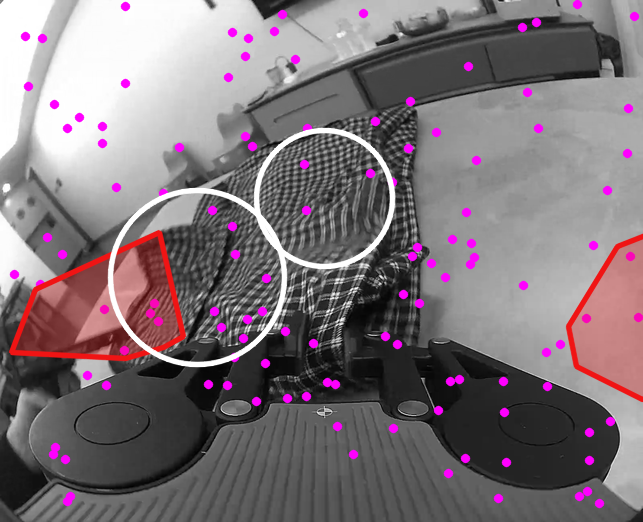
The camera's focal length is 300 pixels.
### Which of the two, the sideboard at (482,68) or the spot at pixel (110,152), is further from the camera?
the spot at pixel (110,152)

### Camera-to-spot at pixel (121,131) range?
approx. 207.9 centimetres

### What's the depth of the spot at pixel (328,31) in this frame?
approx. 122.5 centimetres

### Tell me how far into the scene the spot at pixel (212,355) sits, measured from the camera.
approx. 7.9 centimetres

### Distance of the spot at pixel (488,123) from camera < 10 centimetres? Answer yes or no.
no

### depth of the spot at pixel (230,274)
approx. 32.5 centimetres

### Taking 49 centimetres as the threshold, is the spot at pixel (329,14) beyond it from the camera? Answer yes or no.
yes

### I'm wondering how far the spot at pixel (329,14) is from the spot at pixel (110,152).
approx. 255.3 centimetres

